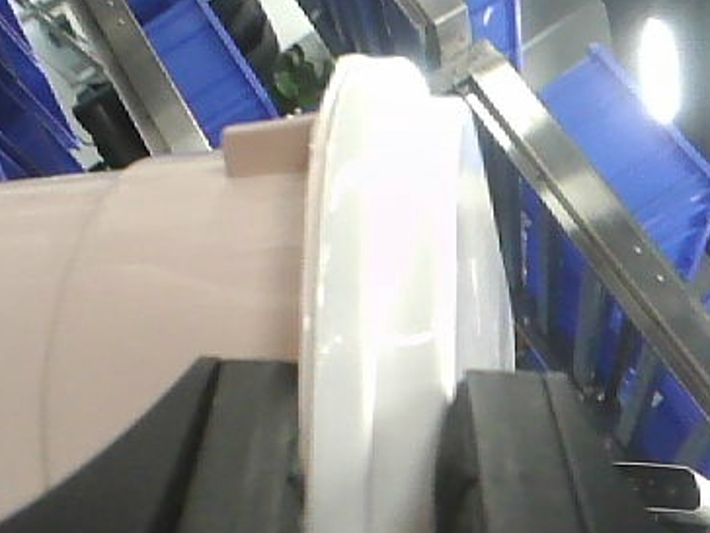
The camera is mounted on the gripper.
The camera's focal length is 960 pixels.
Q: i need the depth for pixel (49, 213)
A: 16.5 cm
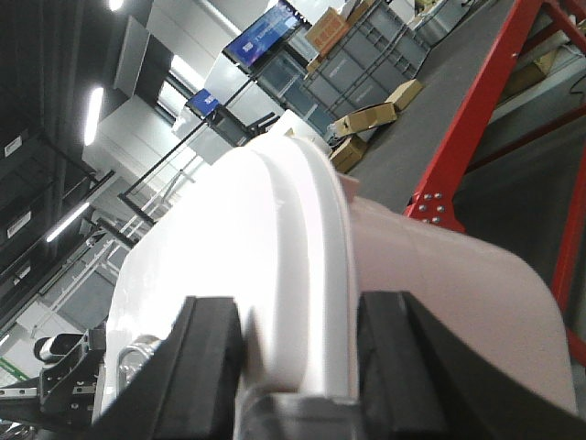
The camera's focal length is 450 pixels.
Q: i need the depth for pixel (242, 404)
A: 10.7 cm
